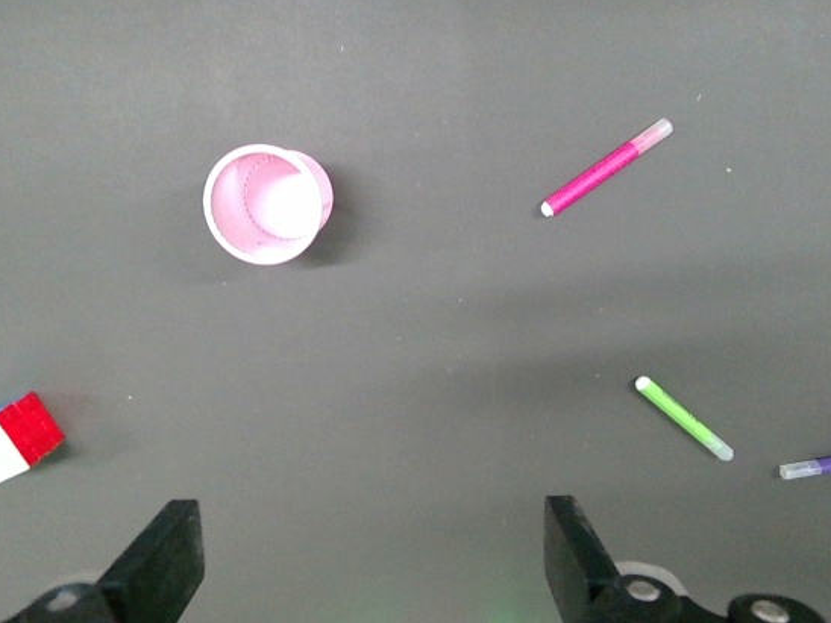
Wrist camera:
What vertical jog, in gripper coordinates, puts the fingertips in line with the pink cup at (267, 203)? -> Up 0.130 metres.
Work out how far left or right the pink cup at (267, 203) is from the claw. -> Left 0.123 metres.
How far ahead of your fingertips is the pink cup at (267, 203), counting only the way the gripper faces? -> 0.384 metres.
